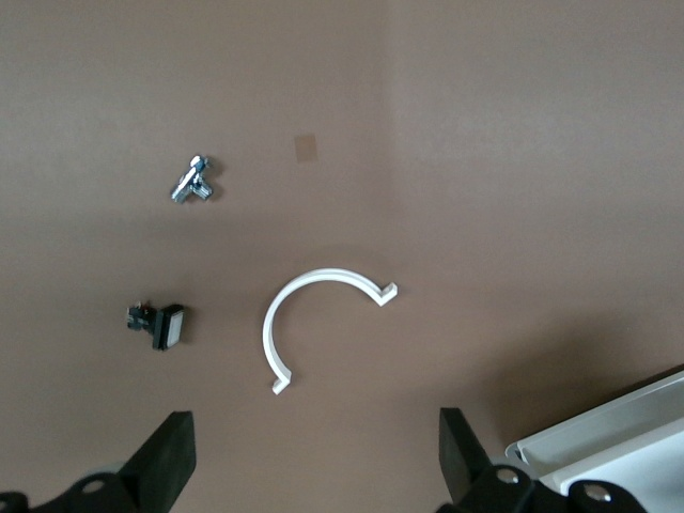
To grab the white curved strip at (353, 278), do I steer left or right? right
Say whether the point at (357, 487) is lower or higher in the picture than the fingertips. lower
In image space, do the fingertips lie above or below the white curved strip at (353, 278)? below
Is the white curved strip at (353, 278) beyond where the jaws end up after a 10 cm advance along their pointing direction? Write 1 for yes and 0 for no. 1
